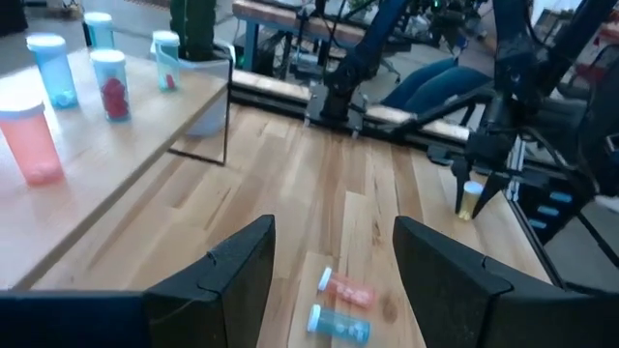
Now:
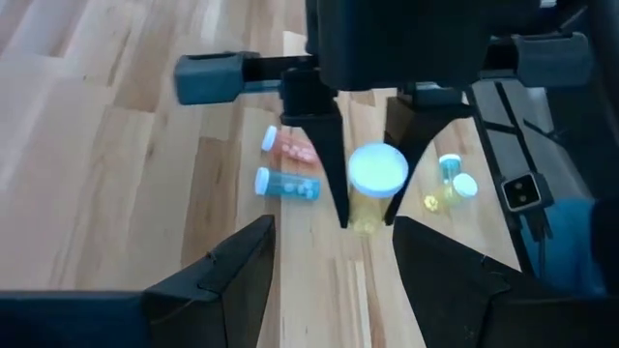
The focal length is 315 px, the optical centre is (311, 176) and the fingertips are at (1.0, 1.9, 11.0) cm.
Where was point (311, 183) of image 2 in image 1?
[362, 325]
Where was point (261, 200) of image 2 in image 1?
[312, 338]
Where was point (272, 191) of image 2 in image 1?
[323, 329]
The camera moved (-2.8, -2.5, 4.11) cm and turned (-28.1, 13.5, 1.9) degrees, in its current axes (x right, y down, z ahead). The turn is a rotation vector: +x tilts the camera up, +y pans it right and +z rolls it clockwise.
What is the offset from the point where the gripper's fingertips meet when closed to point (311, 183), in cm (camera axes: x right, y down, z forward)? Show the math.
In image 1: (362, 325)
Lens distortion: small
Without the rotation = (362, 325) rotated by (28.1, -13.5, -1.9) degrees = (287, 159)
Disparity in x = 287 - 311 = -24 px
Pixels from centre = 287 - 311 = -24 px
Depth = (focal length · move right - pixels from centre · move ahead) / disparity = (315 · (-2.8) - (-24) · 4.11) / (-24) = (-882 - (-98.64)) / (-24) = -783.36 / (-24) = 32.6 cm
Right of the camera = (x - centre x) · depth / focal length = (311 - 311) · 32.6 / 315 = 0.0 cm
Down from the camera = (y - centre y) · depth / focal length = (183 - 176) · 32.6 / 315 = 0.7 cm
From the fingertips = (right, down, depth) - fingertips = (0.0, 0.7, 32.6) - (1.0, 1.9, 11.0) = (-1.0, -1.2, 21.6) cm
If I closed now, would that point be between the fingertips? no
